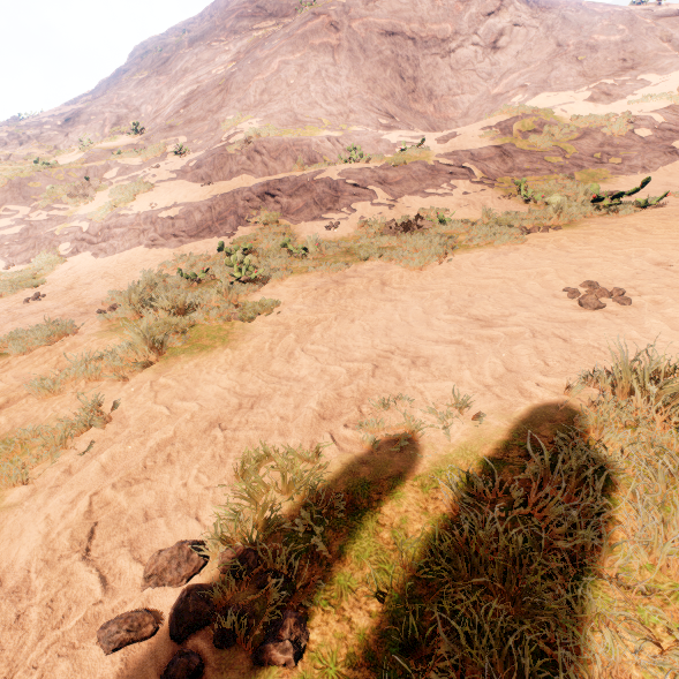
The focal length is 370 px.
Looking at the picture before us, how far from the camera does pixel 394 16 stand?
17.7 metres

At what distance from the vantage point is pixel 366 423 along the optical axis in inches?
91.6

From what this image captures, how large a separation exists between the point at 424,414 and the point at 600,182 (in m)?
11.4

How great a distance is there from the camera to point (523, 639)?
1103 millimetres

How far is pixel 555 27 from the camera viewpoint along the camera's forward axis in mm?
17336

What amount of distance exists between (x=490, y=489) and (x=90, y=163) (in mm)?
22019

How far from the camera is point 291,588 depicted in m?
1.43

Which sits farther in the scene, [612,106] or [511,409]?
[612,106]

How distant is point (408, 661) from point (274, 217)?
10.6 m

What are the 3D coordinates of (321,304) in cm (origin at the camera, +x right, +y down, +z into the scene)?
(-24, -44, 480)

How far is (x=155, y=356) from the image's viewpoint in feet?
12.2

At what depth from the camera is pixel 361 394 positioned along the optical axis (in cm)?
264

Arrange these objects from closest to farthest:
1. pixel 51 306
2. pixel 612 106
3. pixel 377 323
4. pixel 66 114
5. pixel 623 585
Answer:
pixel 623 585 < pixel 377 323 < pixel 51 306 < pixel 612 106 < pixel 66 114

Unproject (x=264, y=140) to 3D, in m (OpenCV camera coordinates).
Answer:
(-2.69, -7.12, 13.25)

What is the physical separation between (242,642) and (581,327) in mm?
3261

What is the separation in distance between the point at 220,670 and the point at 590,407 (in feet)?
7.14

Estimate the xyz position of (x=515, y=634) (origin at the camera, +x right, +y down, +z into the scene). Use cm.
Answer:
(52, 87, 108)

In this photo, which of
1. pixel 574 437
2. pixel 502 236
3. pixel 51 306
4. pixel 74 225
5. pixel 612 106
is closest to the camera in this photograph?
pixel 574 437

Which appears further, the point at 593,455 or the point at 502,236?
the point at 502,236

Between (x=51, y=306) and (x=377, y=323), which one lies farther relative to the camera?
(x=51, y=306)

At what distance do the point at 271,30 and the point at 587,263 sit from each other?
2462 cm

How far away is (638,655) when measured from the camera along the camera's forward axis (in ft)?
3.64

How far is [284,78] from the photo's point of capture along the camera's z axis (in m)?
16.7
